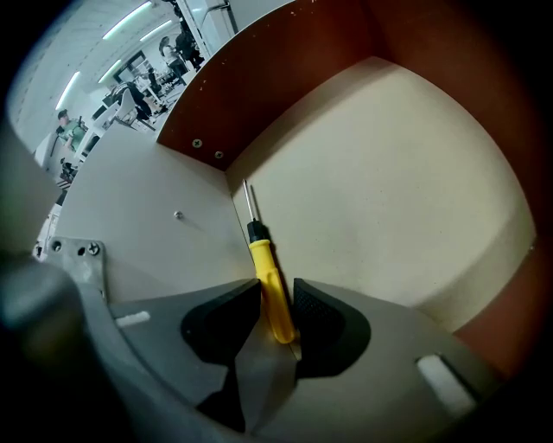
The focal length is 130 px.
distance from camera to the point at (275,324)? Reply in plain English.
The camera is separated from the point at (275,324) by 94 mm.
distance from camera to the yellow-handled screwdriver seen at (269,290)? Reply in plain English.
The camera is separated from the yellow-handled screwdriver seen at (269,290) by 102 mm.
distance from camera to the point at (209,129)? Reply in plain English.
The camera is separated from the point at (209,129) by 122 mm.
